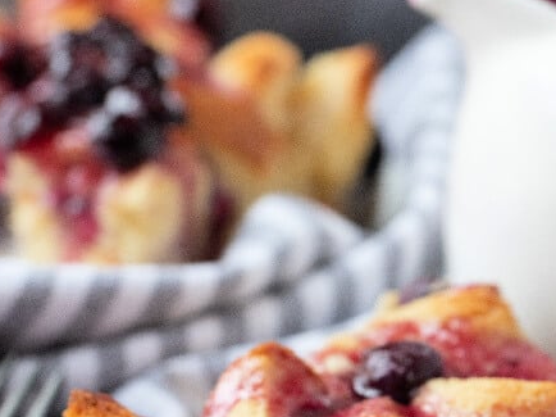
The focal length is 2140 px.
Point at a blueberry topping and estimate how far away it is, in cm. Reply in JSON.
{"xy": [91, 91], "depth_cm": 46.1}
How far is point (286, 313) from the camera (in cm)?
45.7
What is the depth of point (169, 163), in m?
0.459
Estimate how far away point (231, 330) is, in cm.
45.0
